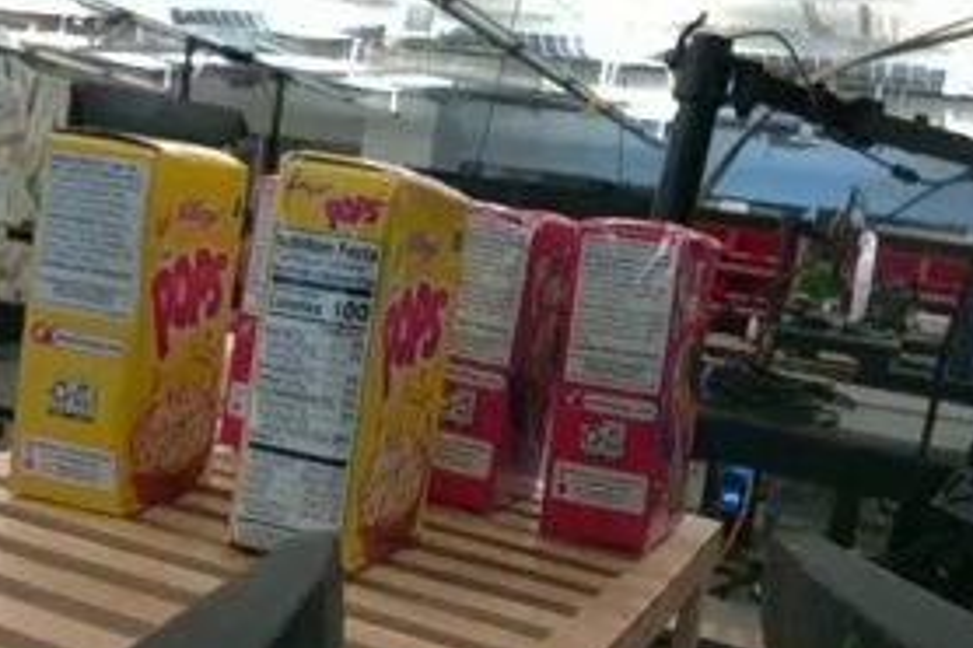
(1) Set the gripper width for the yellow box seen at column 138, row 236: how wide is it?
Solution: 2.7 inches.
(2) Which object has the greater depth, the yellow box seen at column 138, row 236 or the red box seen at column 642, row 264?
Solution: The red box.
